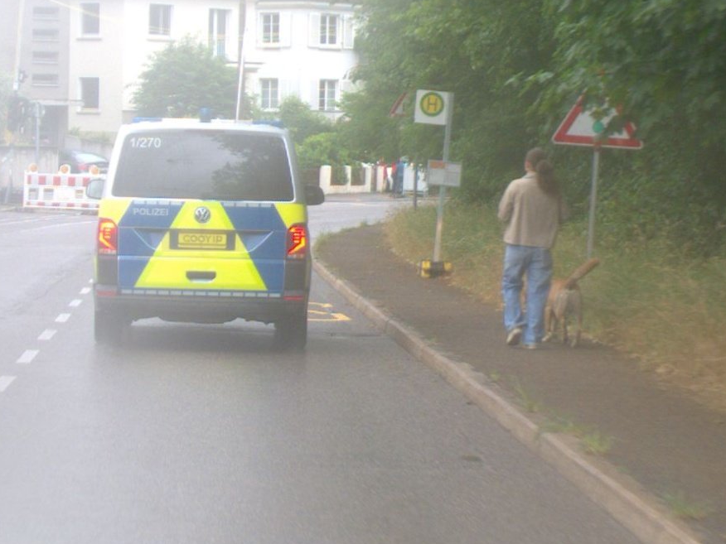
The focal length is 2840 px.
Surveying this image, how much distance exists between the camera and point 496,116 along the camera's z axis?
41325 mm

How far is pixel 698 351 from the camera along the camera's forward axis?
19.7 m

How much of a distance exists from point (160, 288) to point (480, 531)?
1116 centimetres

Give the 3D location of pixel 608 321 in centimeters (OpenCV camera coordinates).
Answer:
(200, 40, 2340)

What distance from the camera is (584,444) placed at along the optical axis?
15002 mm

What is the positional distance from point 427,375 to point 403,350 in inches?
130

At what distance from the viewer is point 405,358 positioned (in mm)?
23622

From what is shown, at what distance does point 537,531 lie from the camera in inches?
491

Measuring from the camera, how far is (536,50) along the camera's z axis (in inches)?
1414

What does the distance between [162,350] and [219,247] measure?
1.04 meters

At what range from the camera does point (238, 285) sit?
23.3m

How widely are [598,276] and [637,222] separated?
278 centimetres

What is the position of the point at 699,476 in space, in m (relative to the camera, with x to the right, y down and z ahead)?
(1.58, 0.96, 13.51)

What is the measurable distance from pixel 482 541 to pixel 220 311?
1116 cm

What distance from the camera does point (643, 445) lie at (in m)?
14.9

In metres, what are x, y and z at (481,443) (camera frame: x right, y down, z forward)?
(0.68, 0.98, 16.44)

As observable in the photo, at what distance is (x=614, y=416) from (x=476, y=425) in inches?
44.2

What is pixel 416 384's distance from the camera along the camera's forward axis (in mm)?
20646
